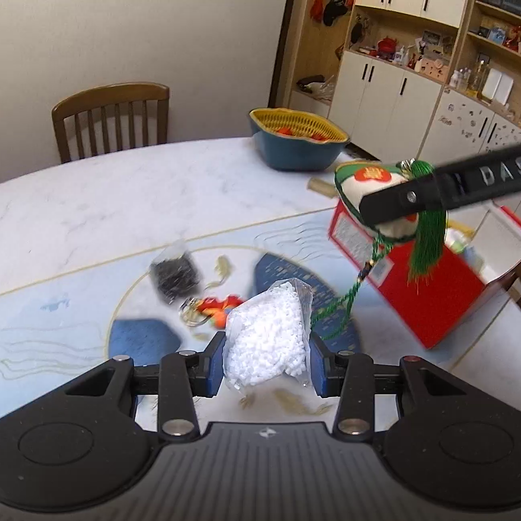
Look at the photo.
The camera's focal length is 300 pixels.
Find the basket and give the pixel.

(298, 140)

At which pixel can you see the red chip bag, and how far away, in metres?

No red chip bag in view, so I can't say.

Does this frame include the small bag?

Yep

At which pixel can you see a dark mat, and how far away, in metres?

I'd need a view that shows the dark mat, and this one doesn't.

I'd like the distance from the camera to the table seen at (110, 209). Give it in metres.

Roughly 0.386 m

